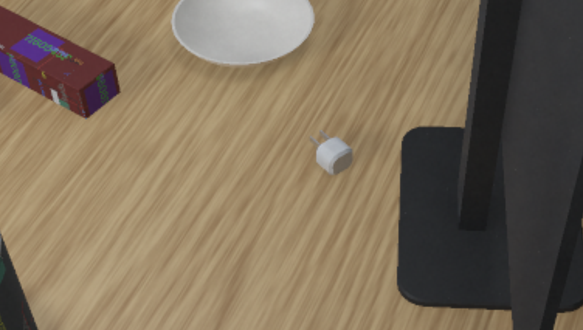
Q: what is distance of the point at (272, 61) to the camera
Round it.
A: 43 inches
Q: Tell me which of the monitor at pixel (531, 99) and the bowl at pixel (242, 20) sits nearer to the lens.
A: the monitor
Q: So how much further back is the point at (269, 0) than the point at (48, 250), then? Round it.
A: 9 inches
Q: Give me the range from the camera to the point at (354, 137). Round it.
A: 41 inches
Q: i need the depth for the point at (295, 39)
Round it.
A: 44 inches
